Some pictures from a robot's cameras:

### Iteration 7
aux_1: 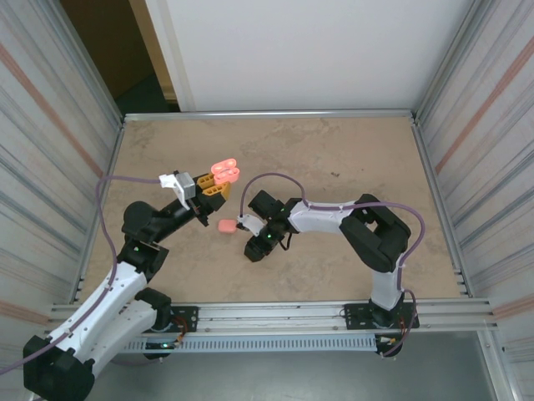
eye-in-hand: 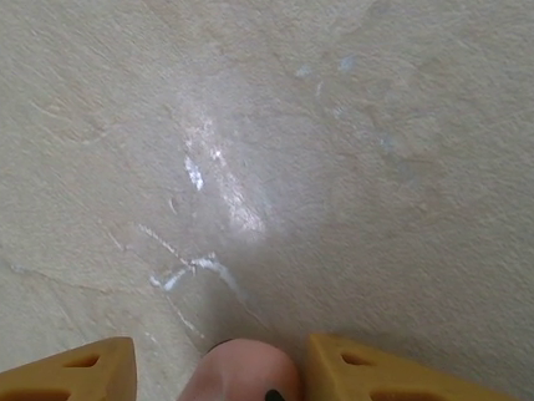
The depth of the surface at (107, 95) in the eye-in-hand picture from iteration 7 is 0.109 metres.

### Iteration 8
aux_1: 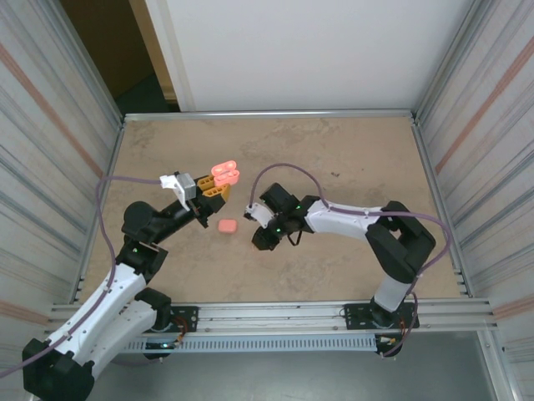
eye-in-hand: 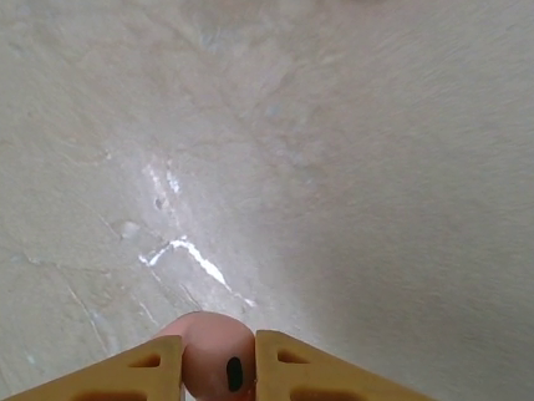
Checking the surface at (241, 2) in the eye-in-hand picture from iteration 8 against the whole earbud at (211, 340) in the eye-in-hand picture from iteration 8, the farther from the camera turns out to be the surface at (241, 2) in the eye-in-hand picture from iteration 8.
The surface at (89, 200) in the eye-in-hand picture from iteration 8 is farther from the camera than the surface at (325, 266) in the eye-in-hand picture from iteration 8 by 0.023 metres.
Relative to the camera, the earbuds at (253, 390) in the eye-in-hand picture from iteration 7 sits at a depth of 0.091 metres.
